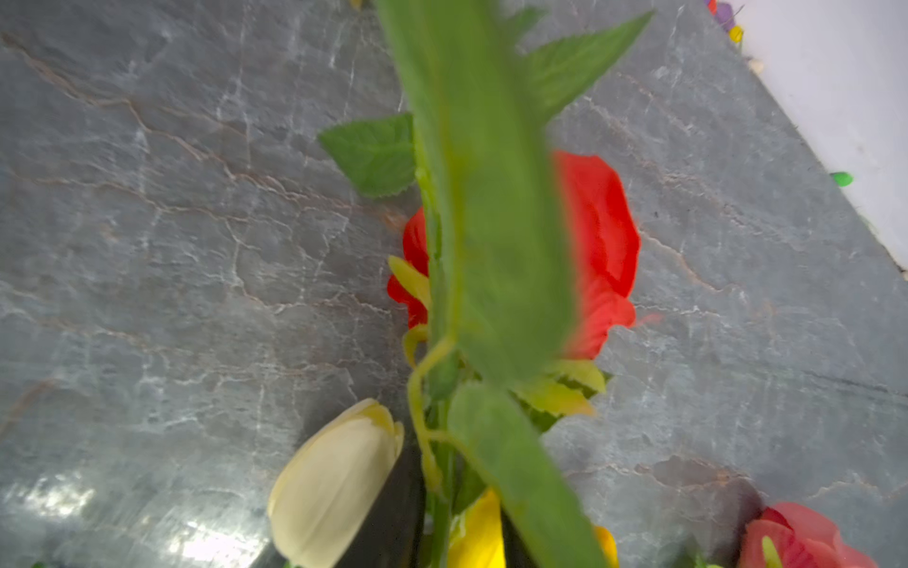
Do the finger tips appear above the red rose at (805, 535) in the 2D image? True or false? True
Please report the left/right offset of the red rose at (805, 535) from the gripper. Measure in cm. right 18.6
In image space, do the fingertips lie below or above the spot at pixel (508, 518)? Above
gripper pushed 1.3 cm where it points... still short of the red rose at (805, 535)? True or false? True
